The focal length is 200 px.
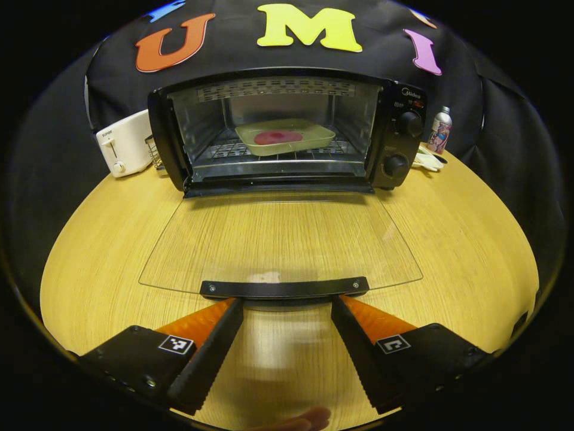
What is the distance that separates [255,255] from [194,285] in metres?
0.073

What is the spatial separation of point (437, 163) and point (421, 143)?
177mm

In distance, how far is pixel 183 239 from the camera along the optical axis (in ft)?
0.682

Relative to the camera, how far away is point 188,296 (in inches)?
6.02

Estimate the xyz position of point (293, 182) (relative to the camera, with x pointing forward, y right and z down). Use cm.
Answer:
(24.3, 0.8, -4.8)

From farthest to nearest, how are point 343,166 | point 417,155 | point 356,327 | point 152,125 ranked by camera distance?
point 417,155, point 343,166, point 152,125, point 356,327

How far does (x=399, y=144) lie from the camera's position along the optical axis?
189 millimetres

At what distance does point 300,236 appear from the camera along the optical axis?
0.681 feet

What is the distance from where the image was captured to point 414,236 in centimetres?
20.0

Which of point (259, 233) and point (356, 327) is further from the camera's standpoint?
point (259, 233)

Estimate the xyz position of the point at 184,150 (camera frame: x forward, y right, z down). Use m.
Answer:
(0.211, -0.134, -0.097)

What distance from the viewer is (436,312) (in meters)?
0.123

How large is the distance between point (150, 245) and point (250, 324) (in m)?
0.170

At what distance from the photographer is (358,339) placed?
7.9 centimetres

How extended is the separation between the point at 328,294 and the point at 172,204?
10.17 inches

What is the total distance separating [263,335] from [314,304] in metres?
0.054

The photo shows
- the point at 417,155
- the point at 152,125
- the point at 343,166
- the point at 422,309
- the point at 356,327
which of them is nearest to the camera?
the point at 356,327

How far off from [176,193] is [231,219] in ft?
0.447

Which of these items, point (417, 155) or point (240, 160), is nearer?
point (240, 160)

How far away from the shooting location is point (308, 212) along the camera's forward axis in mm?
236

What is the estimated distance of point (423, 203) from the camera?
0.806 feet

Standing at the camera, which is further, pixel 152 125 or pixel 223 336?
pixel 152 125

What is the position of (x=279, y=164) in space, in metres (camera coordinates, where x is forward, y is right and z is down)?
(0.251, -0.010, -0.078)
